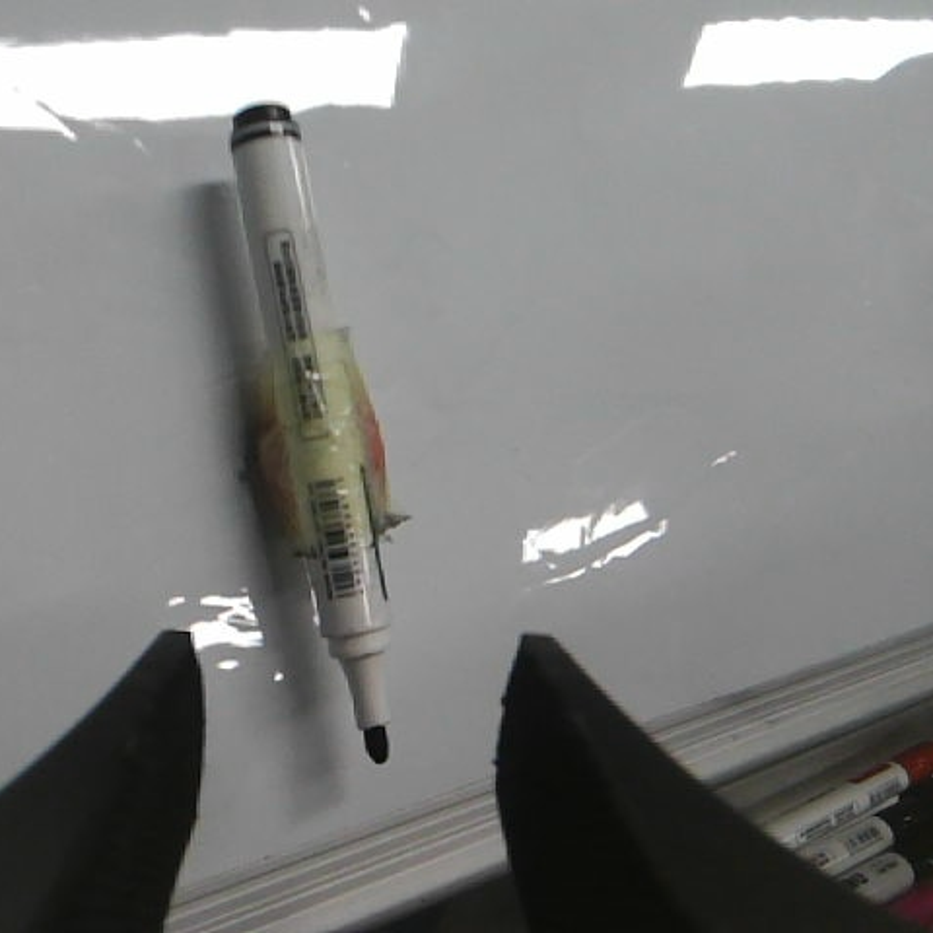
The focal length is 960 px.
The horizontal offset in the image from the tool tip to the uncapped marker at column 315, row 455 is 7mm to the left.
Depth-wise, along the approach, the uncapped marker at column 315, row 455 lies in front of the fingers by 80mm.
